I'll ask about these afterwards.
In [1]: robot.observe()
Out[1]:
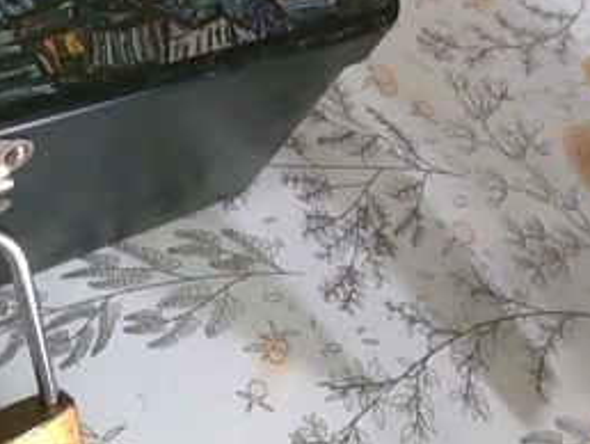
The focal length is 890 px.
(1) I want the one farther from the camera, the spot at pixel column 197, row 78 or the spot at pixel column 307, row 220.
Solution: spot at pixel column 307, row 220
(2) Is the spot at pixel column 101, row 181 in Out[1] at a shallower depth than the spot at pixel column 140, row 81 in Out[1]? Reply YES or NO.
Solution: NO
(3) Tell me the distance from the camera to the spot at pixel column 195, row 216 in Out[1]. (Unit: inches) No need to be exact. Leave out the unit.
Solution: 11
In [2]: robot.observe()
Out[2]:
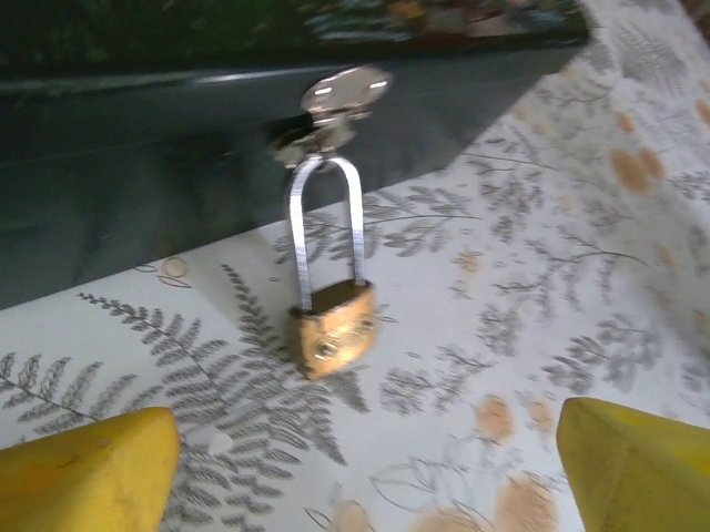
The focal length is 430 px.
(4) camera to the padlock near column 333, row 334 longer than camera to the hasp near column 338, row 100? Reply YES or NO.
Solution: YES
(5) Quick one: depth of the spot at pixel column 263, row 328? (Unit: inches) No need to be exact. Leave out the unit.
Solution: 6
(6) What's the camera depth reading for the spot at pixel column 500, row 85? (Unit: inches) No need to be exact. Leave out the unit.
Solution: 6
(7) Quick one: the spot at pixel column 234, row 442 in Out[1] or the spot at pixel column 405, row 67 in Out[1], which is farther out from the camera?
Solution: spot at pixel column 405, row 67 in Out[1]
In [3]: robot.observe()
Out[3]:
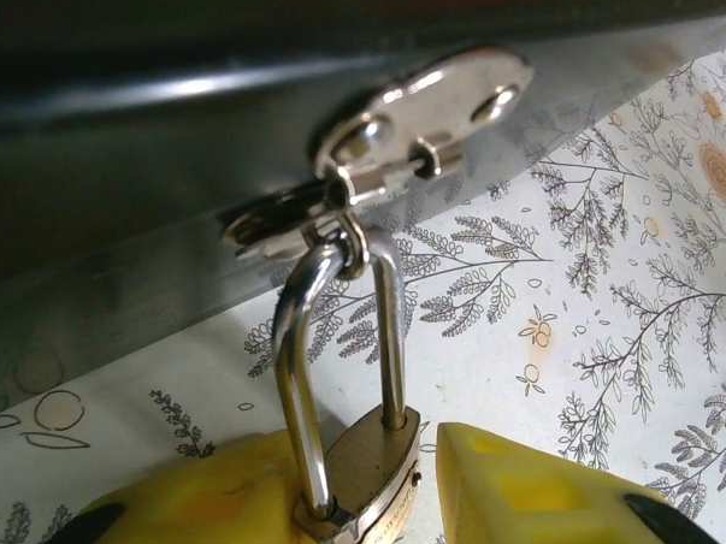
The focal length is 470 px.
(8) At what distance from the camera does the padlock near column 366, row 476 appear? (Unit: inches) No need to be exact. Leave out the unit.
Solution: 3
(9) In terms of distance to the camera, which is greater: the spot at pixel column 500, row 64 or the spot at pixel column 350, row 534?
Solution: spot at pixel column 350, row 534
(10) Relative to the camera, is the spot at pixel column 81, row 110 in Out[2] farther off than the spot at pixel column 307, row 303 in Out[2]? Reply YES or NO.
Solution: NO
